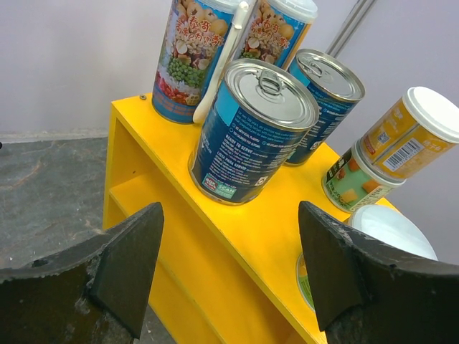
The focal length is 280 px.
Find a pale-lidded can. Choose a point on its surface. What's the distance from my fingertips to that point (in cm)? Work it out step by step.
Where the fingertips would meet: at (229, 207), depth ≈ 14.9 cm
Pale-lidded can: at (263, 111), depth ≈ 21.2 cm
Ahead = object depth - fingertip depth = 21.2 - 14.9 = 6.3 cm
Right of the fingertips ≈ 2.5 cm
Down from the fingertips ≈ -6.5 cm
Straight-line distance = sqrt(ahead^2 + right^2 + down^2) = sqrt(6.3^2 + 2.5^2 + (-6.5)^2) = 9.4 cm
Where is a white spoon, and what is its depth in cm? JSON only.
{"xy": [241, 14], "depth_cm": 23.5}
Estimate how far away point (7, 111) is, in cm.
55.3
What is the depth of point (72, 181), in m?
0.598
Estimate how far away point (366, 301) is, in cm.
7.4
